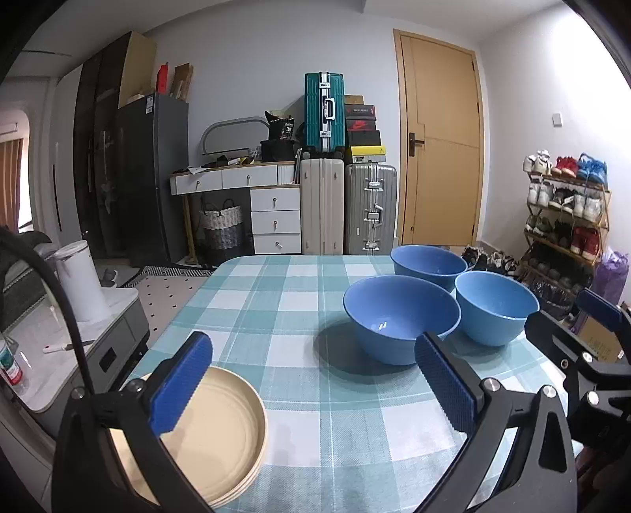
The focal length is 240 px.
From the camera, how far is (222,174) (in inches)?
57.69

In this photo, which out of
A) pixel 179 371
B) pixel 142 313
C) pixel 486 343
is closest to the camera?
pixel 179 371

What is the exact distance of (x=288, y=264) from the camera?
2.078 feet

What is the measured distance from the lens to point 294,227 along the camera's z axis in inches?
63.69

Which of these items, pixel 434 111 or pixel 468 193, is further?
pixel 468 193

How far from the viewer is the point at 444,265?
0.482 m

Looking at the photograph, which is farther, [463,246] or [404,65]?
[463,246]

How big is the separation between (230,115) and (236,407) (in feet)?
6.997

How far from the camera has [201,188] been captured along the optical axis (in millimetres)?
1498

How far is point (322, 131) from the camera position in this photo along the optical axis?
140.4 cm

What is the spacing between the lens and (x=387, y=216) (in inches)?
61.31

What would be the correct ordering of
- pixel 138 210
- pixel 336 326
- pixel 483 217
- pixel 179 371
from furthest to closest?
pixel 483 217 → pixel 138 210 → pixel 336 326 → pixel 179 371

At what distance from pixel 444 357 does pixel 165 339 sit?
40.6cm

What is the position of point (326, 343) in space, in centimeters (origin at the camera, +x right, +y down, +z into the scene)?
(1.9, 12.2, 35.3)

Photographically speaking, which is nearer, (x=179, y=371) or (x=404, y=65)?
(x=179, y=371)

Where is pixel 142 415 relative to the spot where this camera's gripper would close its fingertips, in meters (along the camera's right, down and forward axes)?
(-0.050, 0.010, -0.084)

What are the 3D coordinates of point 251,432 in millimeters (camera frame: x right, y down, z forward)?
(-65, 176, 201)

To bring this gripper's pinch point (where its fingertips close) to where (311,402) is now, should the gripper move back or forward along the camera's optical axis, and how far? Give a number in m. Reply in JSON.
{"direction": "forward", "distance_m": 0.120}

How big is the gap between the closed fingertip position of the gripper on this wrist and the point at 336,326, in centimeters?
27.5

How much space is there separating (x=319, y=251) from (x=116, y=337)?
135.3 centimetres

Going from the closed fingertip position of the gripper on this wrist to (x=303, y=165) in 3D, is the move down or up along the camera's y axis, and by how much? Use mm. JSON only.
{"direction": "up", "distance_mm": 647}

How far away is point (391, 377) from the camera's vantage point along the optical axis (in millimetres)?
281

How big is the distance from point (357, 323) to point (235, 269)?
1.409 ft

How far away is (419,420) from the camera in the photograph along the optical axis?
0.696 ft

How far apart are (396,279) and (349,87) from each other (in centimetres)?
196.2

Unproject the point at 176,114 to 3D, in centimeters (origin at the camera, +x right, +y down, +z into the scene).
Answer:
(-113.5, -121.3, 147.7)

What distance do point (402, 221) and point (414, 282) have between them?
73.61 inches
